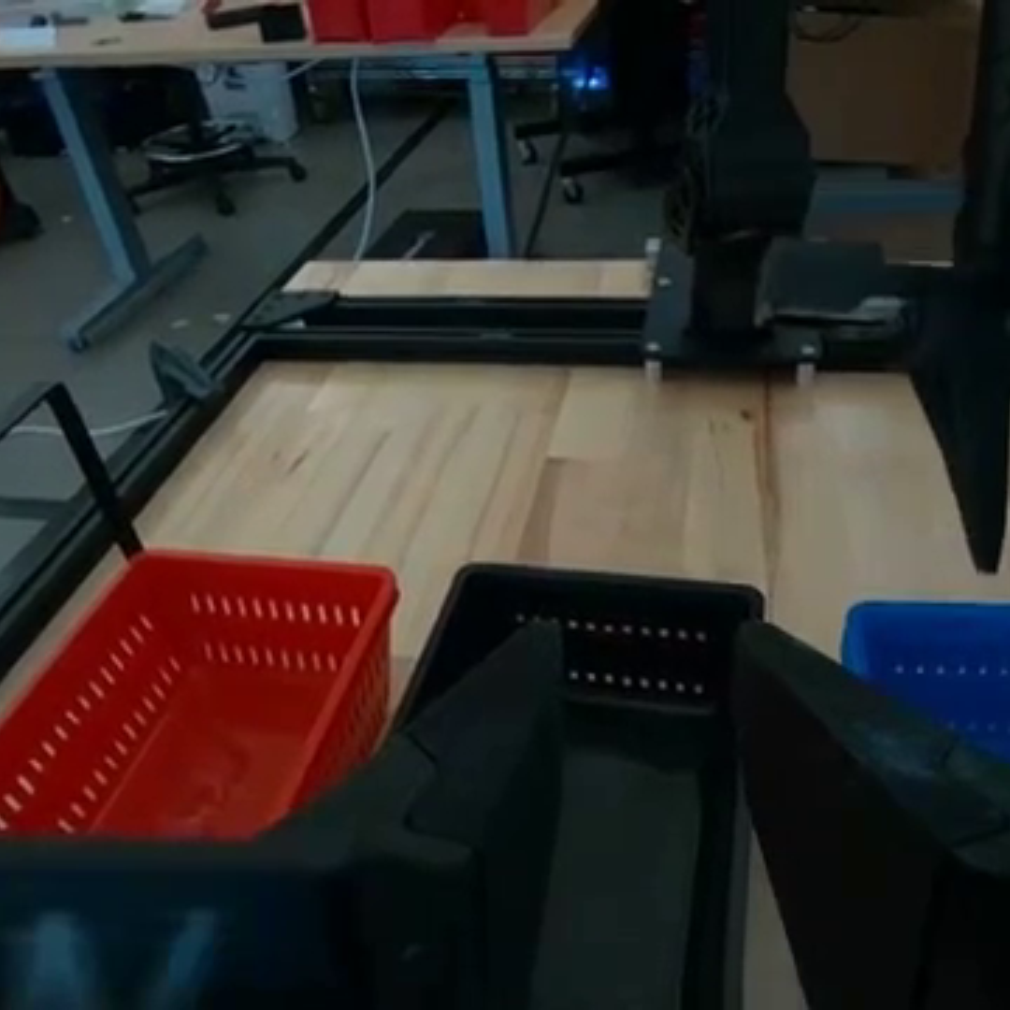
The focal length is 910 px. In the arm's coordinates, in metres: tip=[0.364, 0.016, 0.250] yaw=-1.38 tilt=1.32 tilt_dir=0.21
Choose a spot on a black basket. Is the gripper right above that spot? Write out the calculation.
Black basket: pixel (643, 913)
Going straight down, the gripper lands: below the image
Offset right in the image ≈ -0.002 m
Offset up in the image ≈ 0.097 m
Image right, in the arm's axes = (cos(yaw), sin(yaw)) = (cos(-1.38), sin(-1.38)) = (0.190, -0.982)
Image up, in the arm's axes = (-sin(yaw), cos(yaw)) = (0.982, 0.190)
Move = offset right * image right + offset up * image up = -0.002 * (0.190, -0.982) + 0.097 * (0.982, 0.190) = (0.095, 0.020) m
Goal = tip + move = (0.364, 0.016) + (0.095, 0.020) = (0.459, 0.036) m
Distance to move = sqrt(0.095^2 + 0.020^2) = 0.097 m
Lined up (within 0.02 m)? 0.097 >= 0.02, so no
